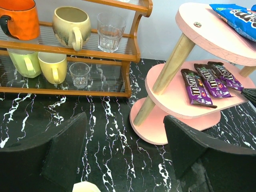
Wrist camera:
State how much farther from the camera the spot at pixel (145, 54) is than the spot at pixel (51, 13). Tell me briefly.
Answer:
8.4 in behind.
what depth is the spot at pixel (89, 170) at
Tell me briefly.
Answer:
Somewhere near 16.1 in.
Between the spot at pixel (245, 131) and the spot at pixel (48, 10), what's closest to the camera? Tell me briefly.
Answer:
That would be the spot at pixel (48, 10).
dist the spot at pixel (245, 131) to the spot at pixel (48, 10)? Tell me briefly.
Answer:
roughly 34.8 in
What depth does the camera see the spot at pixel (0, 75) at? Tell me briefly.
Answer:
Estimated at 20.1 in.
